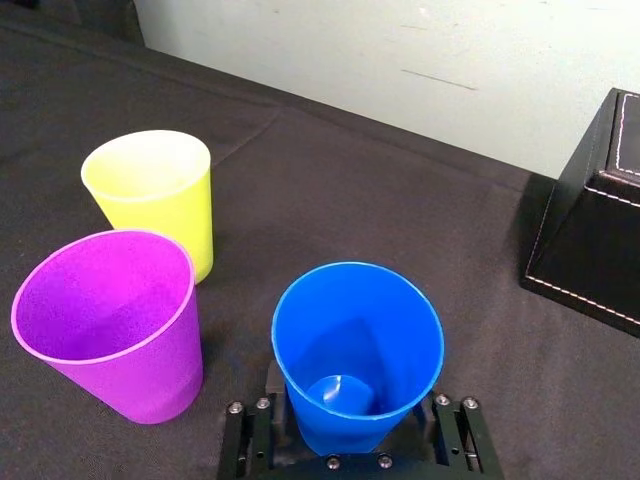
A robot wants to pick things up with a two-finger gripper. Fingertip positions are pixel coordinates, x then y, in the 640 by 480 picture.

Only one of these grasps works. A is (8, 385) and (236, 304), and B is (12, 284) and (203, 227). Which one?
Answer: A

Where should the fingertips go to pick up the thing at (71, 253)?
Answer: [[20, 388], [222, 283]]

